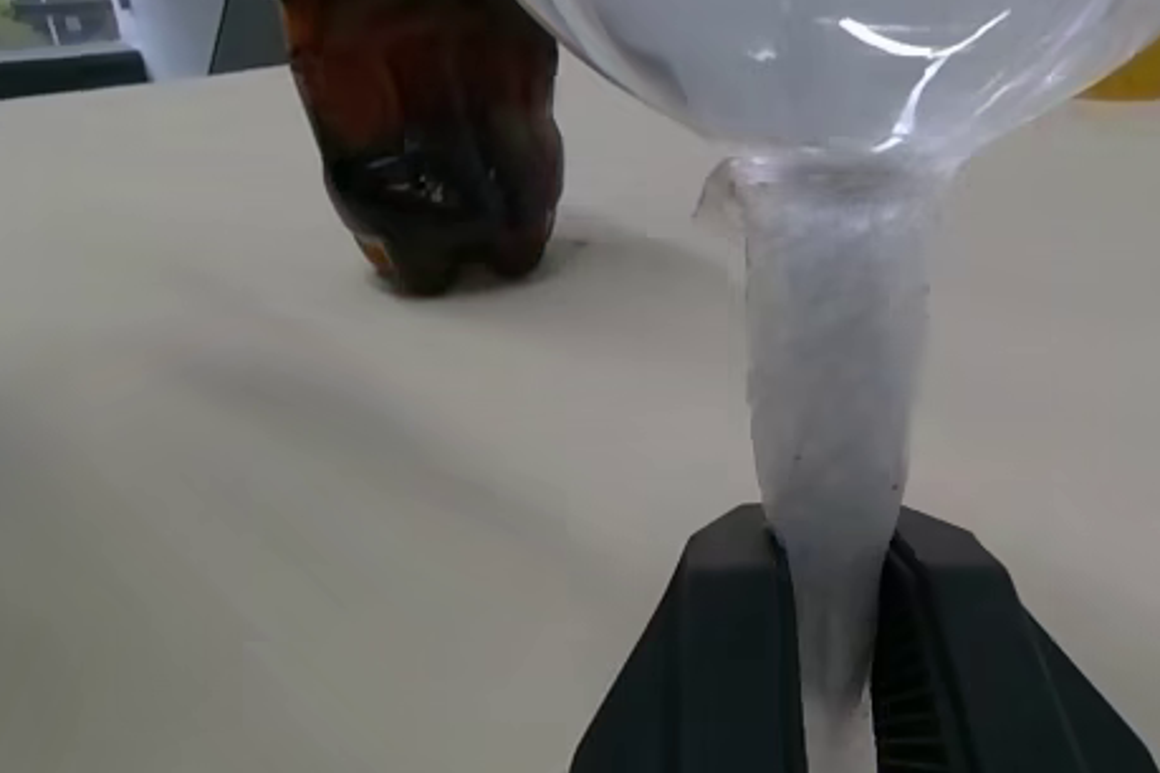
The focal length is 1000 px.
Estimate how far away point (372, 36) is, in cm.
25.2
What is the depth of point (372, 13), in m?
0.25
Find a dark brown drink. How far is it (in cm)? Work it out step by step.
Pixel: (425, 112)
Edges: (312, 128), (551, 87)
Span in pixels = √((551 − 312)² + (128 − 87)²) = 242 px
Physical span ≈ 6.7 cm
Distance = focal length × physical span ÷ span in pixels = 1000 × 6.7 ÷ 242 = 27.7 cm
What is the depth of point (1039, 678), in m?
0.07
